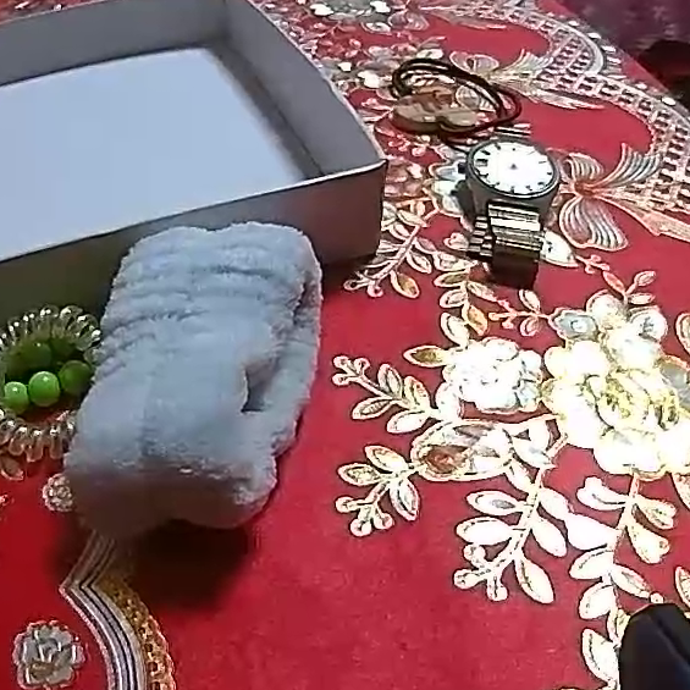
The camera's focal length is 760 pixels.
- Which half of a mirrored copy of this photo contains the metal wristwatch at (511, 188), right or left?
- left
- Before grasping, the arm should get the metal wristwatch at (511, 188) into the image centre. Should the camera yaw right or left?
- right
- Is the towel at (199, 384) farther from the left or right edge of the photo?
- right
